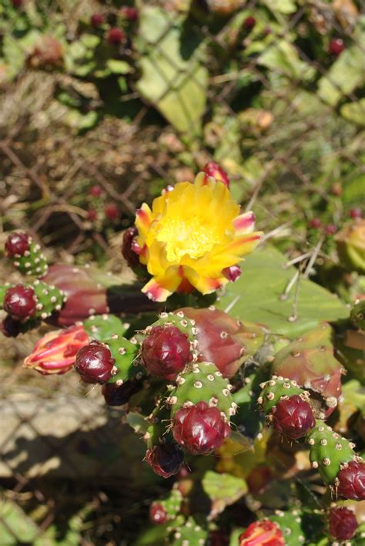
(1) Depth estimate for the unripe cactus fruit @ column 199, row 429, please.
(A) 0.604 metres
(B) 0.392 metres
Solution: B
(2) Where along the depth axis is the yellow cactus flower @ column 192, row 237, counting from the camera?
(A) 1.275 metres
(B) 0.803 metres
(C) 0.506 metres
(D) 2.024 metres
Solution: C
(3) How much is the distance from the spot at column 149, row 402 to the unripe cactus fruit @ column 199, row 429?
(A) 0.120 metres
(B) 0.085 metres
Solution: A
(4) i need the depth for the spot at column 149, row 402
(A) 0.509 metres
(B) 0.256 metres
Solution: A
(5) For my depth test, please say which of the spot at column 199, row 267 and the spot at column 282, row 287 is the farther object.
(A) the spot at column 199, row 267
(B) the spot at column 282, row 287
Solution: B
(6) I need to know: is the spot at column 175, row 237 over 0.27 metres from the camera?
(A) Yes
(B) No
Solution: A
